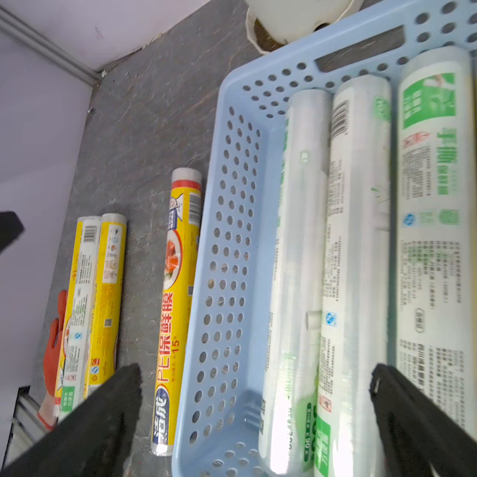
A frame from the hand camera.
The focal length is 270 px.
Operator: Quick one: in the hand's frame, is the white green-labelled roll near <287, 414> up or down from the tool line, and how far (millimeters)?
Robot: Down: 116 mm
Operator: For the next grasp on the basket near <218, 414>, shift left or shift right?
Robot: Left
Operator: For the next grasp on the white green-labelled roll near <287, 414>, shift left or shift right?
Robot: Right
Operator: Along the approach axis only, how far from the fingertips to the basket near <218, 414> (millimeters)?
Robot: About 87 mm
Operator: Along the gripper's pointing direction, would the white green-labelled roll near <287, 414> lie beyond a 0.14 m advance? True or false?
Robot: False
